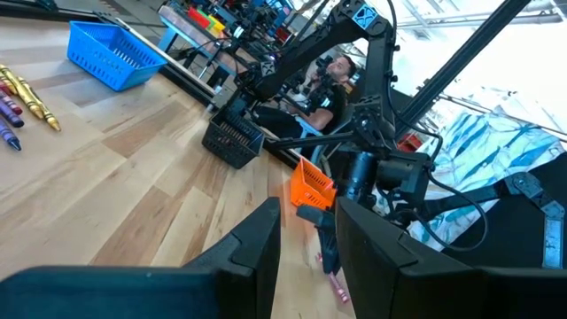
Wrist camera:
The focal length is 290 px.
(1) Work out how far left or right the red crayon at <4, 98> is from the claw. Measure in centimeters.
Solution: 31.0 left
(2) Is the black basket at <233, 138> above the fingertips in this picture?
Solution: yes
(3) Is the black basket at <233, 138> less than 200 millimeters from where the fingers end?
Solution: no
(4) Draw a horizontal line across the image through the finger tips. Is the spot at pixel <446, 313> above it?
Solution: no
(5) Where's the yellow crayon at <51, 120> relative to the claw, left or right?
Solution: left
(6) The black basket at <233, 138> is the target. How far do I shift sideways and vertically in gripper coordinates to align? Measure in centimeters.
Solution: 10.7 left, 8.4 down
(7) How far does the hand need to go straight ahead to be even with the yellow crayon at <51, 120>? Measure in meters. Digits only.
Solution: 0.223
